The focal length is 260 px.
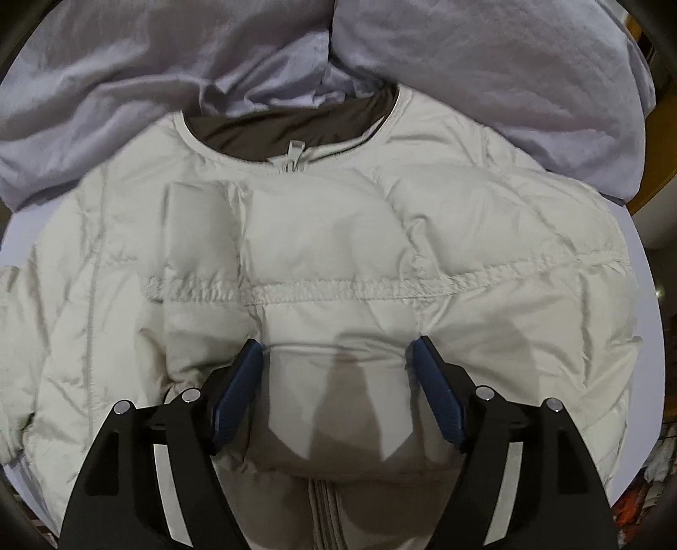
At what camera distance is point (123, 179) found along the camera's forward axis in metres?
0.160

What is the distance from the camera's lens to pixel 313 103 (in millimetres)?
228

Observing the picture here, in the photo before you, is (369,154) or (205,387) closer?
(205,387)

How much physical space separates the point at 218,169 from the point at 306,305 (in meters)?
0.133

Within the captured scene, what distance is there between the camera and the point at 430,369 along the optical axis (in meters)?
0.095

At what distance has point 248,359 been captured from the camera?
98 mm

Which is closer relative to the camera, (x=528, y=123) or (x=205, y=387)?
(x=205, y=387)

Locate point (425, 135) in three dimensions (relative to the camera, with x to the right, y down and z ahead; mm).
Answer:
(75, -117, 191)

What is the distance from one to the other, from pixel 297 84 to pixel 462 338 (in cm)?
26.5

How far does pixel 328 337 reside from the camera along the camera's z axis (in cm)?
12.2

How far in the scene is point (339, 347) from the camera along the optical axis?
12.1 centimetres

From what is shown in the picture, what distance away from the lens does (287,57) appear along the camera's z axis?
0.194m

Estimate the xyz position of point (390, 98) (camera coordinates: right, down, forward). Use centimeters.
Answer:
(4.9, -15.8, 19.7)

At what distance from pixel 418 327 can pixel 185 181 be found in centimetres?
18.7

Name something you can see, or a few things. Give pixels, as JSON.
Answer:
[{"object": "lavender sheet", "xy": [634, 262]}, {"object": "crumpled lavender duvet", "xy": [465, 54]}, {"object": "cream quilted jacket", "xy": [487, 237]}]

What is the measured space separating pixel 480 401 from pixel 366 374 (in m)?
0.058

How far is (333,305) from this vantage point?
12.8cm

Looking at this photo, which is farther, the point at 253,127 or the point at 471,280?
the point at 253,127
